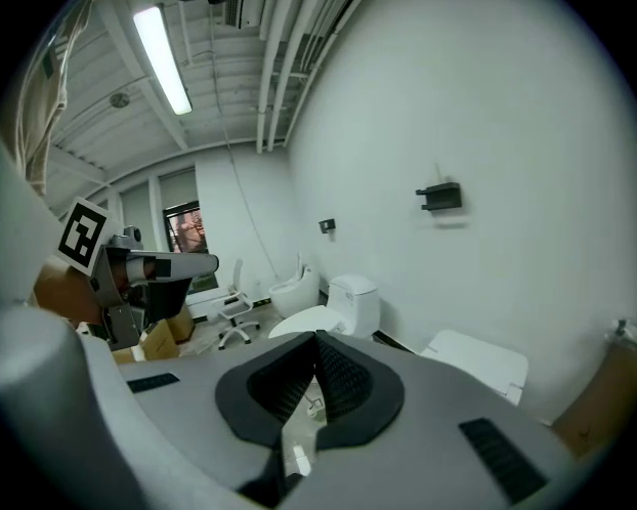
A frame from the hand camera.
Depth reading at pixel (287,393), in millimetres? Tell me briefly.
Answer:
Approximately 70 mm.
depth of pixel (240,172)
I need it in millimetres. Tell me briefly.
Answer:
The camera is 2158 mm from pixel (240,172).
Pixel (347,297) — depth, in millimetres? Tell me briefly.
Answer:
The depth is 965 mm.
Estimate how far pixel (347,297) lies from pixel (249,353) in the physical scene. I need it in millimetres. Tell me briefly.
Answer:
I get 949 mm.
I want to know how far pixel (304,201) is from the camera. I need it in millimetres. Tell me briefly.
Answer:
2147 mm.
